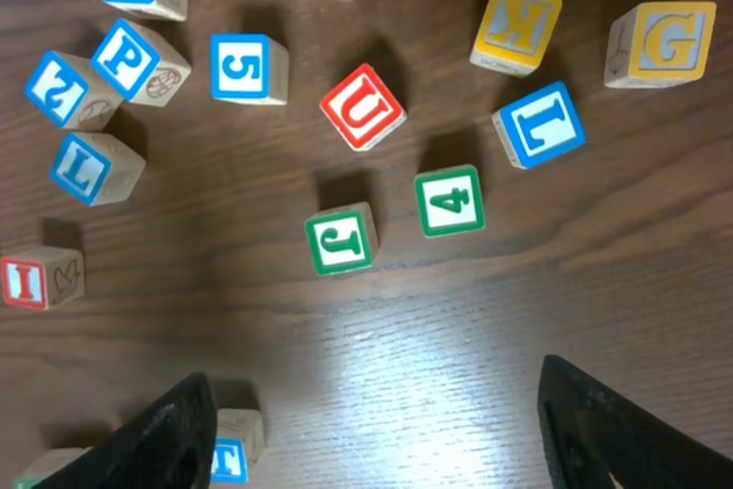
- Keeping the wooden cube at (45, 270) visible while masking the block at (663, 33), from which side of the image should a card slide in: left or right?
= right
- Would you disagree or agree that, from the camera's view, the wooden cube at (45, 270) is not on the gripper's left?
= disagree
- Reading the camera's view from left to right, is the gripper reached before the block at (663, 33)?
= yes
